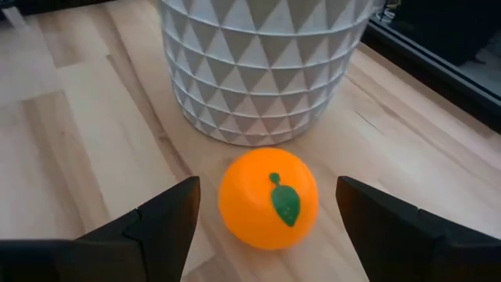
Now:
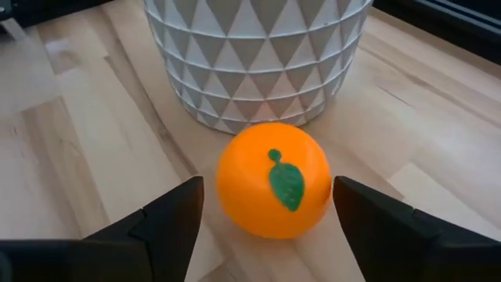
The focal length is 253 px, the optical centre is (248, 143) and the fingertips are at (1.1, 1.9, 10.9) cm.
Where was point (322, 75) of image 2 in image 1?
[310, 101]
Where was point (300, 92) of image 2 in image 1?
[290, 113]
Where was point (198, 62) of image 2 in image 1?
[207, 80]
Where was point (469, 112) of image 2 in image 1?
[428, 143]
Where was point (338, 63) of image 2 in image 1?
[324, 93]
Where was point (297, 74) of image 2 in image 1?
[290, 99]
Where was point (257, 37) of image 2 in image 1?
[262, 67]
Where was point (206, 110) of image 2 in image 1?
[205, 119]
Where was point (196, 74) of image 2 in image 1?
[202, 89]
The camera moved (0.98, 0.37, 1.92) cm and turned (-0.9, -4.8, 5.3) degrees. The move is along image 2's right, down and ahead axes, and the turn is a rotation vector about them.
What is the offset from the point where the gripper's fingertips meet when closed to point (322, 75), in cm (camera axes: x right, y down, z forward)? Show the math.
Match in image 1: (310, 101)
Lens distortion: small
Without the rotation = (310, 101) rotated by (0.9, 4.8, -5.3) degrees = (329, 89)
Parallax in y = 89 - 75 = 14 px
Pixels from centre = 89 - 143 = -54 px
Depth = (focal length * move down - pixels from centre * move ahead) / parallax = (253 * 0.37 - (-54) * 1.92) / 14 = (93.61 - (-103.68)) / 14 = 197.29 / 14 = 14.1 cm
Right of the camera = (x - centre x) * depth / focal length = (322 - 248) * 14.1 / 253 = 4.1 cm
Down from the camera = (y - centre y) * depth / focal length = (75 - 143) * 14.1 / 253 = -3.8 cm
Offset = (right, down, depth) - fingertips = (4.1, -3.8, 14.1) - (1.1, 1.9, 10.9) = (3.0, -5.7, 3.2) cm
Between the fingers? no
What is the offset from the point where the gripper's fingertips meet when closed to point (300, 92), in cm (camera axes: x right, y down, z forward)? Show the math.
Match in image 1: (290, 113)
Lens distortion: small
Without the rotation = (290, 113) rotated by (0.9, 4.8, -5.3) degrees = (309, 104)
Parallax in y = 104 - 92 = 12 px
Pixels from centre = 104 - 143 = -39 px
Depth = (focal length * move down - pixels from centre * move ahead) / parallax = (253 * 0.37 - (-39) * 1.92) / 12 = (93.61 - (-74.88)) / 12 = 168.49 / 12 = 14.0 cm
Right of the camera = (x - centre x) * depth / focal length = (300 - 248) * 14.0 / 253 = 2.9 cm
Down from the camera = (y - centre y) * depth / focal length = (92 - 143) * 14.0 / 253 = -2.8 cm
Offset = (right, down, depth) - fingertips = (2.9, -2.8, 14.0) - (1.1, 1.9, 10.9) = (1.8, -4.7, 3.1) cm
Between the fingers? no
